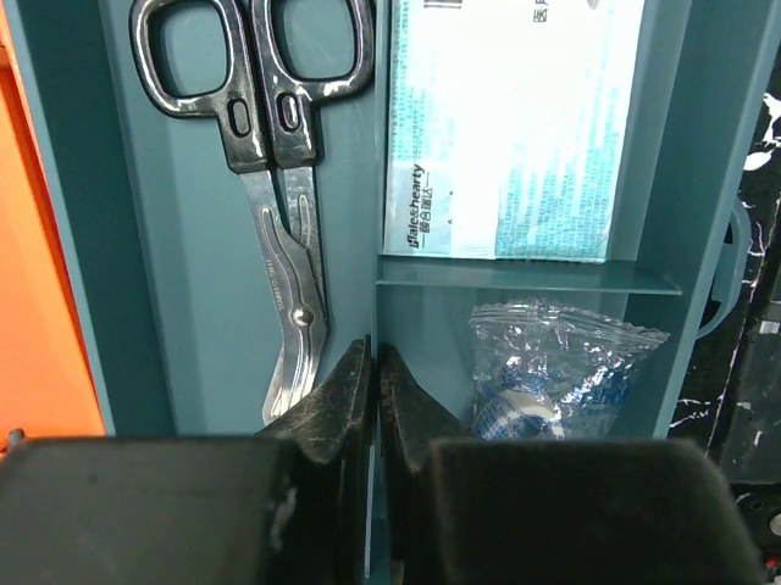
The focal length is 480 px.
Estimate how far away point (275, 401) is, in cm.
15.6
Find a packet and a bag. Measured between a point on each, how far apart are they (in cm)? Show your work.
Packet: at (513, 122), depth ≈ 11.9 cm
Bag: at (555, 367), depth ≈ 13.1 cm
Difference in the image plane ≈ 6.5 cm
Depth difference = 13.1 - 11.9 = 1.2 cm
Straight-line distance = sqrt(difference in the image plane^2 + depth difference^2) = sqrt(6.5^2 + 1.2^2) = 6.6 cm
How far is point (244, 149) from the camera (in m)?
0.12
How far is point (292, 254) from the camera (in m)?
0.14
